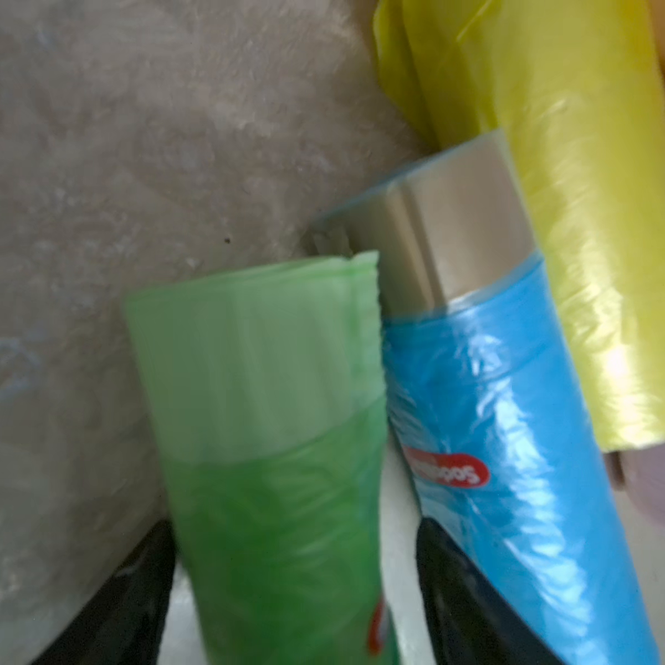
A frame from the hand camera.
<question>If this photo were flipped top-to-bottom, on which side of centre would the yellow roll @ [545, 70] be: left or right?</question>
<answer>right</answer>
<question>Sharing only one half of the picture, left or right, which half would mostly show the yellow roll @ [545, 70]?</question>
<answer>right</answer>
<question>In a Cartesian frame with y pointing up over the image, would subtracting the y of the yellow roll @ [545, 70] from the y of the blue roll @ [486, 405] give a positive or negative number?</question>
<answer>negative</answer>
